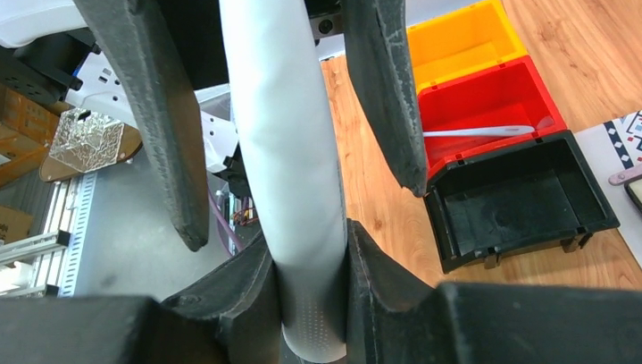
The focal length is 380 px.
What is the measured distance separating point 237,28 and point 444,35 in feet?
1.94

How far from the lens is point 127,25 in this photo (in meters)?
0.09

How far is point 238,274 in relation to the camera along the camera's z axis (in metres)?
0.09

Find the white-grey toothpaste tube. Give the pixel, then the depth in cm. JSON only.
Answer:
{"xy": [282, 147], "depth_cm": 8.6}

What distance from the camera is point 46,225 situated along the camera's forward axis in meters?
0.82

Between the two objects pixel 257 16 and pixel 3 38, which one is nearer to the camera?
pixel 257 16

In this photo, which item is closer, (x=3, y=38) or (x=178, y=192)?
(x=178, y=192)

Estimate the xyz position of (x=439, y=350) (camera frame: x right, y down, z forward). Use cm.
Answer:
(1.2, 1.7, 3.9)

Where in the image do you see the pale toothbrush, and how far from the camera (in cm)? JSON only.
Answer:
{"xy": [475, 131], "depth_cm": 53.6}

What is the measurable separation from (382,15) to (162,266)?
662 mm

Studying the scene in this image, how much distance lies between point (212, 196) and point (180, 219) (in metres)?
0.61

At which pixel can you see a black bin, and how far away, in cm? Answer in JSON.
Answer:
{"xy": [519, 196], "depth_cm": 50.2}

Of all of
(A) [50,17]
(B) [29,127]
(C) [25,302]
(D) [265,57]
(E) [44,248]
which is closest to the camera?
(C) [25,302]

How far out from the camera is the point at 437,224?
48.8 centimetres

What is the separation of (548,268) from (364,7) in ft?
1.54

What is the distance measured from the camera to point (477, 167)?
476mm

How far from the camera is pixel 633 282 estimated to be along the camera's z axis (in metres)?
0.43

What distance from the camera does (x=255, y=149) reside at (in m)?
0.09

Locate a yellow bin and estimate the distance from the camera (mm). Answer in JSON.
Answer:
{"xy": [464, 36], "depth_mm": 604}

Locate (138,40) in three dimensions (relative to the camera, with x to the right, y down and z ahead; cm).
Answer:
(-4.5, -3.5, 9.3)

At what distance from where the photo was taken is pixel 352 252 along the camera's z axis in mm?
105
